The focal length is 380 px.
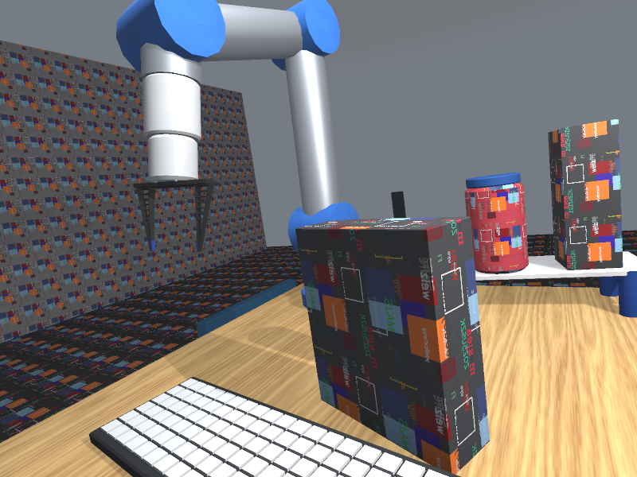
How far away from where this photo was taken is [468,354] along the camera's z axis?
1.000 ft

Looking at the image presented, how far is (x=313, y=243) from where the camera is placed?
15.00 inches

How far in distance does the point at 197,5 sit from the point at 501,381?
1.908 feet

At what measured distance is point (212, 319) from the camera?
1.721 metres

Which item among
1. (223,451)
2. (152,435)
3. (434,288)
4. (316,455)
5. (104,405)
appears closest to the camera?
(434,288)

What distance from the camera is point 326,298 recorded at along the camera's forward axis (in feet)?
1.250

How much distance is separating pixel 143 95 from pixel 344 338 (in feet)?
1.308

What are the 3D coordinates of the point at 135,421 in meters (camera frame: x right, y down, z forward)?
(-0.197, 0.198, 0.408)

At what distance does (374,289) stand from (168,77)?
0.377m

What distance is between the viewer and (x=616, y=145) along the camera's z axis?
507mm

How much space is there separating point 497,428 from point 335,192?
0.486 m

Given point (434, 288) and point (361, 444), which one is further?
point (361, 444)

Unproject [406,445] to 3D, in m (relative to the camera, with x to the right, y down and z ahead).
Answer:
(0.077, 0.181, 0.330)

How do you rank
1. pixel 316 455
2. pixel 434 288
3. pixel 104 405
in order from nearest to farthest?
pixel 434 288
pixel 316 455
pixel 104 405

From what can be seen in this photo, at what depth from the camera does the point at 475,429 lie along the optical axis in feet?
1.031

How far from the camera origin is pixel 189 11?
0.474 m

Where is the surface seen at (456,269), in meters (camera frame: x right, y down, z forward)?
(0.107, 0.024, 0.292)

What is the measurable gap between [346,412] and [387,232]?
8.26 inches

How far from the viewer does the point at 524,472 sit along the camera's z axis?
0.957 ft

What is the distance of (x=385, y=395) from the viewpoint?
0.339 metres

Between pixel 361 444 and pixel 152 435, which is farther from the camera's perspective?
pixel 152 435

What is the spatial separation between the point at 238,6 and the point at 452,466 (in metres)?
0.637
